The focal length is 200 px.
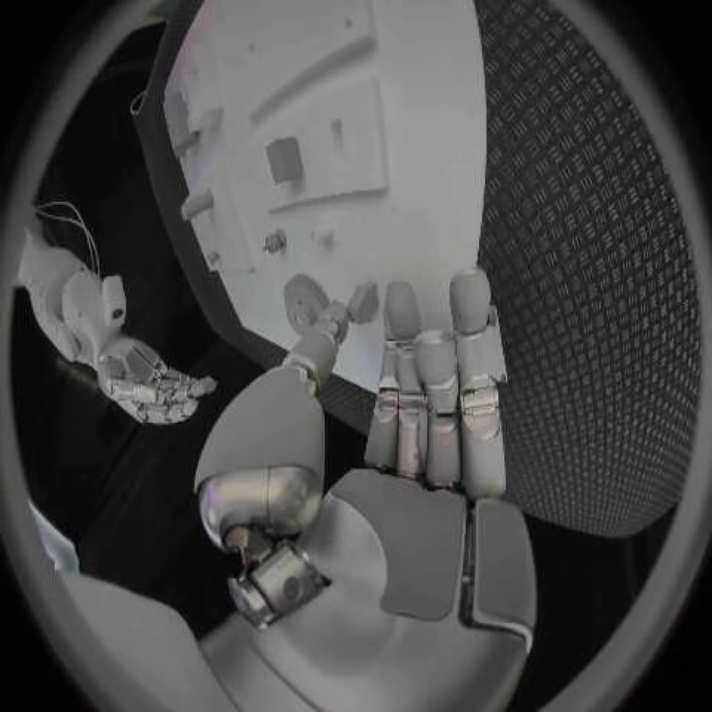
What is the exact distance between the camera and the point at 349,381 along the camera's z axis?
251mm

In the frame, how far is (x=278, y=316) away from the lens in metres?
0.258

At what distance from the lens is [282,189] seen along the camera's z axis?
0.416ft

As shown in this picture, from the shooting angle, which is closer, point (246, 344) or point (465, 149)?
point (465, 149)

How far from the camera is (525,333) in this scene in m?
0.102

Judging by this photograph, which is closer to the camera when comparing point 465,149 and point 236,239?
point 465,149

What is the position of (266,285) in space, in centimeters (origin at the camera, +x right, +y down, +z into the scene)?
(-11.5, -7.2, 23.0)

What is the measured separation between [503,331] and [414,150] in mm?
103

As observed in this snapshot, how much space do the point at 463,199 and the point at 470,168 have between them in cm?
1.4

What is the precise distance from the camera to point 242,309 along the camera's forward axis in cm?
31.9

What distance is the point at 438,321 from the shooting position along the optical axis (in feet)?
0.433

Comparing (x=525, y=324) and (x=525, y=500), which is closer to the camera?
(x=525, y=324)

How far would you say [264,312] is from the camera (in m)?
0.274

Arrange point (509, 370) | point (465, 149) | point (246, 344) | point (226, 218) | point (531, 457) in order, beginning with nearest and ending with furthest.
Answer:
point (465, 149), point (509, 370), point (531, 457), point (226, 218), point (246, 344)

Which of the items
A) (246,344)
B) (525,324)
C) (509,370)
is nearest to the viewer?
(525,324)

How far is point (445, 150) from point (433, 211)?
27 mm

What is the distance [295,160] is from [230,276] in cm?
24.0

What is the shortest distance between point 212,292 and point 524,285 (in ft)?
1.758

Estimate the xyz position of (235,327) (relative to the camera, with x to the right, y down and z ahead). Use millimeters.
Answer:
(-283, -56, 410)

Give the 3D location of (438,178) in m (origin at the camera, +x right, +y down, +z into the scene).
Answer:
(0.041, -0.073, 0.083)

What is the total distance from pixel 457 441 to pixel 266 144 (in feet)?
0.667

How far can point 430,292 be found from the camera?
0.124 meters

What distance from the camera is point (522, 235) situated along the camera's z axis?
0.077 m
